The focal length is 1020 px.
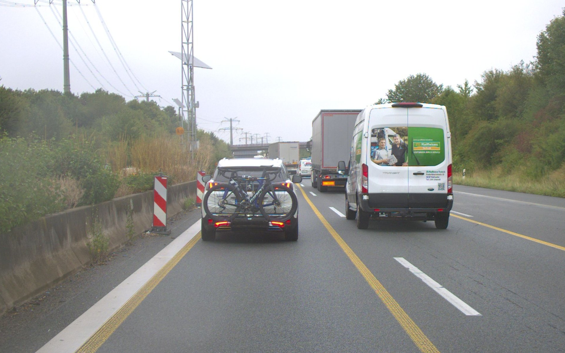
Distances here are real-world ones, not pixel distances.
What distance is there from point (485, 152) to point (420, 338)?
236ft

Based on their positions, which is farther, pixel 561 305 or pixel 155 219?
pixel 155 219

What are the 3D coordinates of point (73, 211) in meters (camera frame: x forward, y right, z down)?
(14.34, -2.94, 0.49)

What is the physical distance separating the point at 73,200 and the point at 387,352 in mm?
6262

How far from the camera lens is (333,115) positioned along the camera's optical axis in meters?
47.5

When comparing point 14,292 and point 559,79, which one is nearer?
point 14,292

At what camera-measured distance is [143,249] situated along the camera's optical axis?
1716cm

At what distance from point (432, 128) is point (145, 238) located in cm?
673

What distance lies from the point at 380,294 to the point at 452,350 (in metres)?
3.45

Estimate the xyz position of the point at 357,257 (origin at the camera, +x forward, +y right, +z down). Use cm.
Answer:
(1614, 118, 127)

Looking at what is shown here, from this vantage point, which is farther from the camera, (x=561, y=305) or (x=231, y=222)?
(x=231, y=222)

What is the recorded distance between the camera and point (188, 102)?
144 ft

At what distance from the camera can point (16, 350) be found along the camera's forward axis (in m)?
8.14

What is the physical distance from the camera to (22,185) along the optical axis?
1010 cm

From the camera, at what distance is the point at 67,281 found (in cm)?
1239

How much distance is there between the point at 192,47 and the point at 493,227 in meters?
27.7

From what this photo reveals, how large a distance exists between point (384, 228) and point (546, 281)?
9.96m

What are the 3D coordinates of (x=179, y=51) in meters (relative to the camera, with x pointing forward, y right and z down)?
(51.33, -5.20, -6.28)

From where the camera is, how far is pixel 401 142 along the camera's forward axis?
69.9 feet

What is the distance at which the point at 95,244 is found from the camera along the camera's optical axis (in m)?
14.7

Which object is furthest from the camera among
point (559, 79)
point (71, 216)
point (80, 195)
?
point (559, 79)

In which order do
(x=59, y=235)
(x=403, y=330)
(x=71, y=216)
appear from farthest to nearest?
(x=71, y=216), (x=59, y=235), (x=403, y=330)

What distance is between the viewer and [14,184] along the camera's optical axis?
10.4 m
